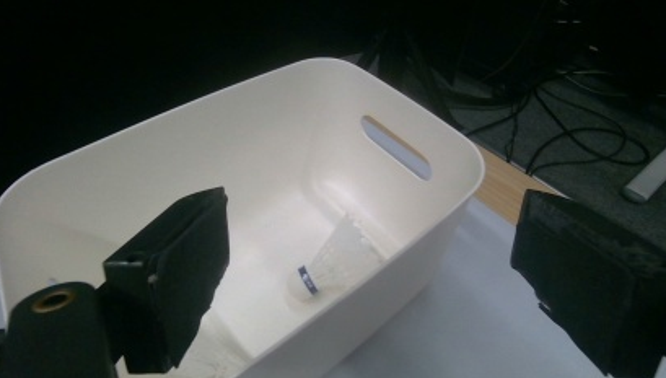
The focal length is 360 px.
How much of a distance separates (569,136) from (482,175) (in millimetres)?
1461

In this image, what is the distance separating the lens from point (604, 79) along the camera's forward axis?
1.61m

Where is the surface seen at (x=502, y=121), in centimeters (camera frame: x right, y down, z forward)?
(70.1, -28.0, 145.8)

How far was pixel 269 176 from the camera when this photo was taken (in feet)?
1.17

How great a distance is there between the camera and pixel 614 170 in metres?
1.26

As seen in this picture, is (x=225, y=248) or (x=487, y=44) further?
(x=487, y=44)

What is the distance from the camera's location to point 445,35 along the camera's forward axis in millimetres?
1305

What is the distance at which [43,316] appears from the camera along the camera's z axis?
0.06 m

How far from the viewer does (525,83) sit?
1470 millimetres

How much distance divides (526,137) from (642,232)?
1.619 feet

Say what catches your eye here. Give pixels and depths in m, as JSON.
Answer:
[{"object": "blue-banded shuttlecock", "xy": [337, 263], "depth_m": 0.336}]

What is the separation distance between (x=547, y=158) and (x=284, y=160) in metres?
1.28

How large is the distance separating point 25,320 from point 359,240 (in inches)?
12.11

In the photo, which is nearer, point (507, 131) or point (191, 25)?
point (191, 25)

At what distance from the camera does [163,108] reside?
122.2 centimetres

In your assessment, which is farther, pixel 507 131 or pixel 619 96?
pixel 619 96

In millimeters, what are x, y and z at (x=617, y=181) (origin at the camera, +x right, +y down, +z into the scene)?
(1001, -26, 1229)

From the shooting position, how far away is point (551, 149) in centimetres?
134.3
